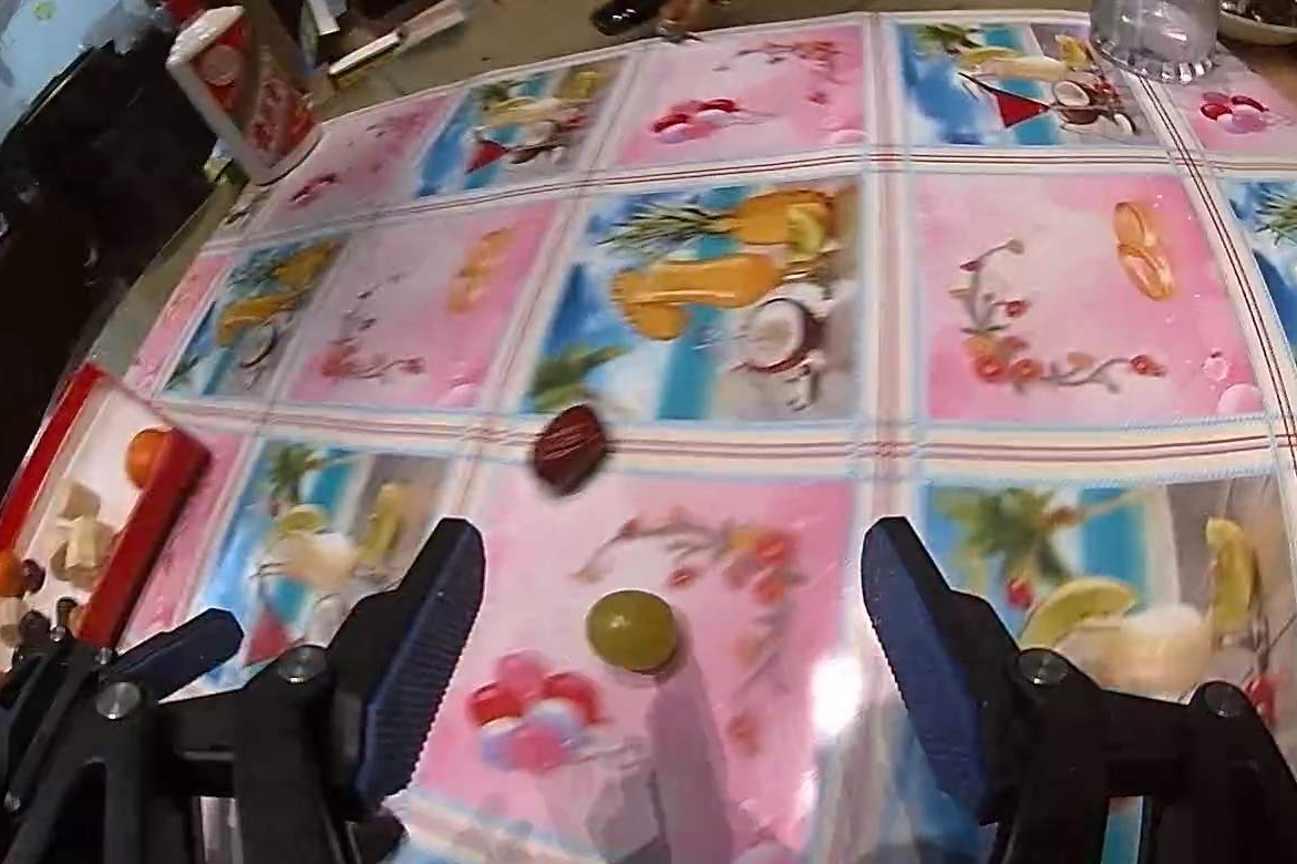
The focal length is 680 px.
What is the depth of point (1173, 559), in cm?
15.5
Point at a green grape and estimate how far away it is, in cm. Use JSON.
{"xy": [630, 631], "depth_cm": 17.9}
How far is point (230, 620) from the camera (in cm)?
16.9
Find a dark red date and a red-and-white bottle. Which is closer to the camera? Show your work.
Dark red date: at (569, 449), depth: about 22.6 cm
Red-and-white bottle: at (246, 94), depth: about 43.0 cm
Depths: 22.6 < 43.0
Closer: dark red date
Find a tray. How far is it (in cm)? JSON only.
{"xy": [157, 515], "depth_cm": 27.3}
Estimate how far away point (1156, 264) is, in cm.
21.3
